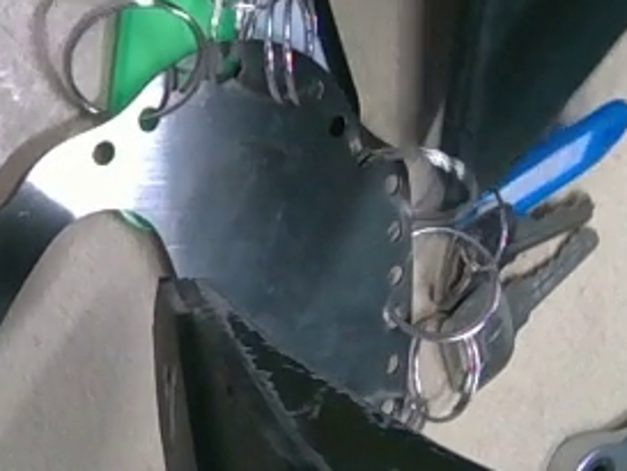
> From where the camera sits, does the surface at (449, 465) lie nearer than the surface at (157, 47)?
Yes
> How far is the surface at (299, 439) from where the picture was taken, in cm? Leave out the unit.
9.3
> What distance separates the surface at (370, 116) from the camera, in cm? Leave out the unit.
20.3
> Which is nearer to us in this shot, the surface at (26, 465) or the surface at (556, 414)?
surface at (26, 465)
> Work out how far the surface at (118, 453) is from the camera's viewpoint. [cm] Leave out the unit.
18.3
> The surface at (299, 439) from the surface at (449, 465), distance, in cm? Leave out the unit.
1.3
